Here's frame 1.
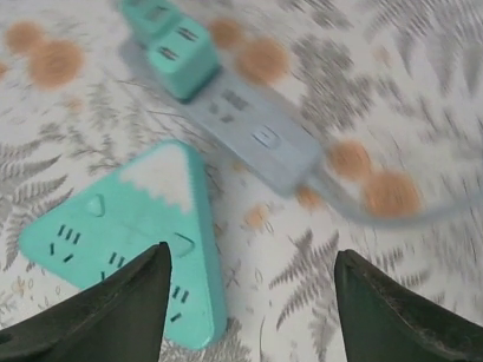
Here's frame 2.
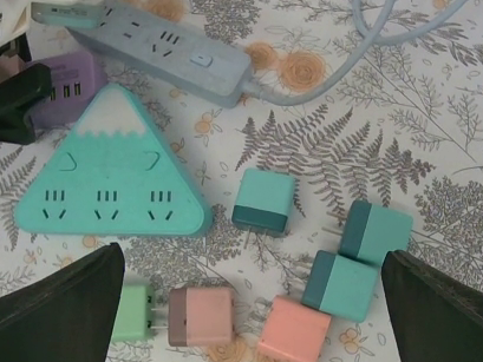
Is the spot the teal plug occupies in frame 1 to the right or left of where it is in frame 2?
Left.
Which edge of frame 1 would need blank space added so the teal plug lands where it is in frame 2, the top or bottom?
Top.
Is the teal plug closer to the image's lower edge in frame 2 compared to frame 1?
Yes.
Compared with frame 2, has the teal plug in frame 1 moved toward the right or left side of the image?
Left.
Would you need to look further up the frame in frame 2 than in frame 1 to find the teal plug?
No.
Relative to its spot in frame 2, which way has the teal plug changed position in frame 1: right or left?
Left.
